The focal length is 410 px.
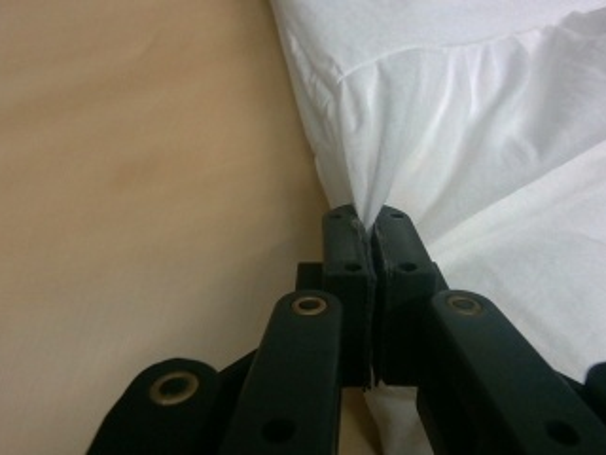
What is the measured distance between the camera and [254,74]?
0.555 ft

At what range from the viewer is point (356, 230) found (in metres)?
0.094

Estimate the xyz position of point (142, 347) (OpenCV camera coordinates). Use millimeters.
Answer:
(-44, 33, 114)

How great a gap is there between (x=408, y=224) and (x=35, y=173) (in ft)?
0.397

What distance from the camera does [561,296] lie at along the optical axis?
119 millimetres

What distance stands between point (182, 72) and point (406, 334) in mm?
138

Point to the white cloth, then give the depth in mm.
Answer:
(451, 122), 147 mm

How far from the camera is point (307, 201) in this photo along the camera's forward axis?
14.1 cm

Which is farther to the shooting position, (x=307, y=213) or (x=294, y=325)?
(x=307, y=213)

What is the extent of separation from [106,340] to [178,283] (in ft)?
0.078

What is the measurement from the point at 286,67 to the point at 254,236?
0.265 ft

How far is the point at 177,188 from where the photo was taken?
13.9 cm

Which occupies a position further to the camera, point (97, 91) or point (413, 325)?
point (97, 91)

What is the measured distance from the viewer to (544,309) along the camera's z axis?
0.383ft

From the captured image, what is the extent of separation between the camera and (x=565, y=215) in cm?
13.5

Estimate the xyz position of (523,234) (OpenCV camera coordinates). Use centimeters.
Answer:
(7.2, 0.2, 13.1)

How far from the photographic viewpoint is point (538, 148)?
0.479ft

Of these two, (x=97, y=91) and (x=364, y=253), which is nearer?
(x=364, y=253)
